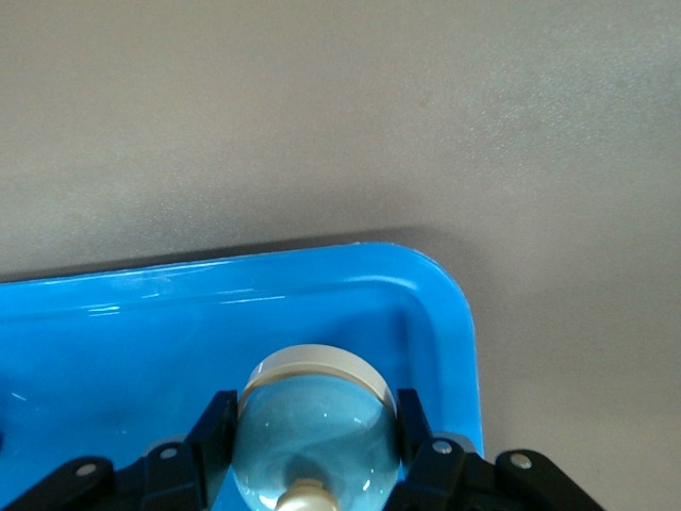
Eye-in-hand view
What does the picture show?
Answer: A shiny, rounded object with a cream rim and knob sits between two black gripper fingers, above a blue tray on a plain greyish-beige surface.
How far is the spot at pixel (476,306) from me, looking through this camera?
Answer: In this image, the depth of the spot at pixel (476,306) is roughly 18.2 centimeters.
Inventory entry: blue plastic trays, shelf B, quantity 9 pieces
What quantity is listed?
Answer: The listed quantity is 9 pieces.
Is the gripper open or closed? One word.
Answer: Open
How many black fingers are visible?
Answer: Two fingers
